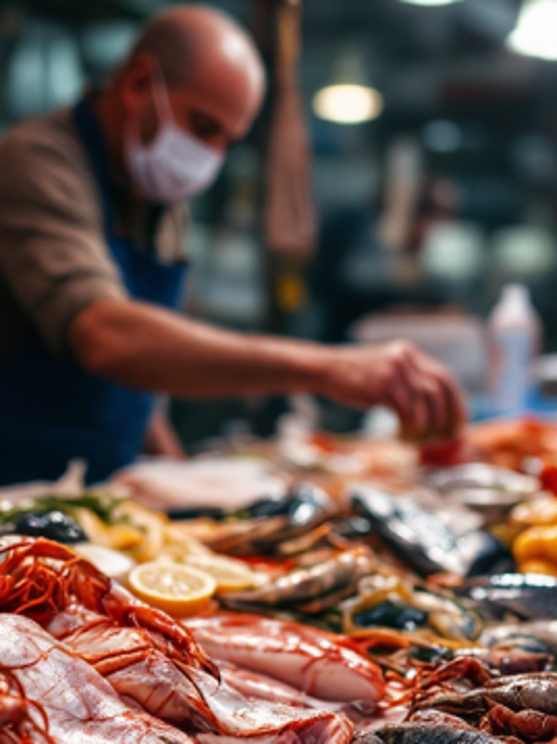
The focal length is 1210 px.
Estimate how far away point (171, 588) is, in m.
2.398
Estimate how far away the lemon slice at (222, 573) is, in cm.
260.9
